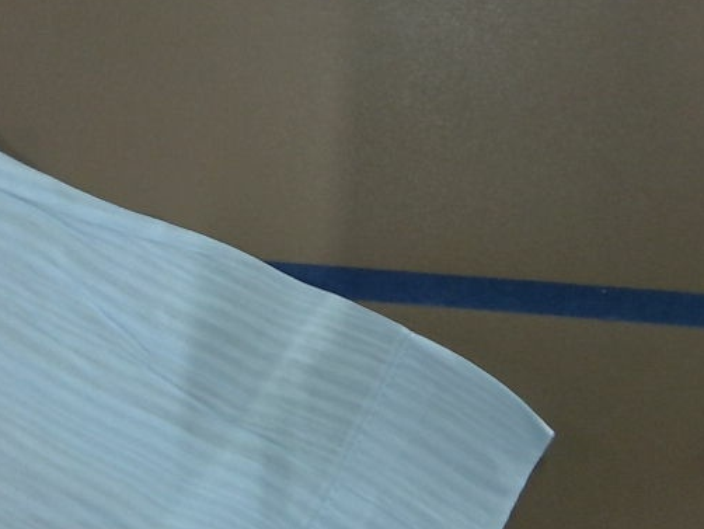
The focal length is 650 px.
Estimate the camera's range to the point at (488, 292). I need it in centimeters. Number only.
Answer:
19.2
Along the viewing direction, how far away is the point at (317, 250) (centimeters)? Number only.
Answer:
19.9
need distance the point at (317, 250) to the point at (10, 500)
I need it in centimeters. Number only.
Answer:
12.2
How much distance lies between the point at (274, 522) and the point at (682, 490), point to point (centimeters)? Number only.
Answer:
11.7
